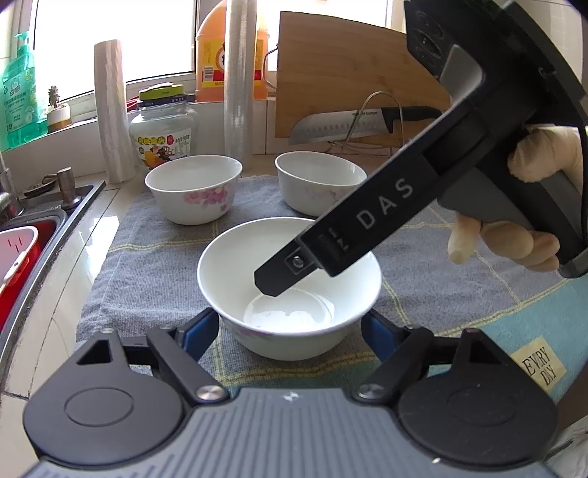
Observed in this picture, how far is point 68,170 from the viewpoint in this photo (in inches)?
12.42

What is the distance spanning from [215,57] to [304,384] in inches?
19.65

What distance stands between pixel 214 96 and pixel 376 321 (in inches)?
18.59

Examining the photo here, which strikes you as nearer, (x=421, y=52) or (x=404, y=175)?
(x=404, y=175)

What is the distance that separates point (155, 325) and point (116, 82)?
0.383 m

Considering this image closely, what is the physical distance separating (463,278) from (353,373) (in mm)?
170

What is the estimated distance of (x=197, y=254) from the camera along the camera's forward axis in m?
0.252

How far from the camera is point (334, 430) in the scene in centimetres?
4.7

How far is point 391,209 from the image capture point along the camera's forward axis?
81 mm

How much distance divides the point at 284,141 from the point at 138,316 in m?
0.426

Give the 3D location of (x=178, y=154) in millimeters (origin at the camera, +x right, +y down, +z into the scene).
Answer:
(-171, -139, 372)

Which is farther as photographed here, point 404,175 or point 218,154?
point 218,154

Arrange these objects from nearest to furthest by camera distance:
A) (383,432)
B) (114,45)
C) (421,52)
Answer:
(383,432), (421,52), (114,45)

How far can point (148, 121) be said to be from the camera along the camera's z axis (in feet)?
1.084

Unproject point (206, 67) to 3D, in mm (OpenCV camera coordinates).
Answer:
(-151, -320, 397)

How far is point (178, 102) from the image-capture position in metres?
0.340

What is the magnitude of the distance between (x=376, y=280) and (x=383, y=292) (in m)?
0.087

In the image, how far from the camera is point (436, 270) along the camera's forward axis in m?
0.255

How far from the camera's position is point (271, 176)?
39.3 cm

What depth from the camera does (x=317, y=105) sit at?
0.410 m

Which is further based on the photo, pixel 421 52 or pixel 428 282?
pixel 428 282

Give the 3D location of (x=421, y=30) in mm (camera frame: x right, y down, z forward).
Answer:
(66, -109, 95)

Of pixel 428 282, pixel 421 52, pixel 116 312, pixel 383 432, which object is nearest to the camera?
pixel 383 432
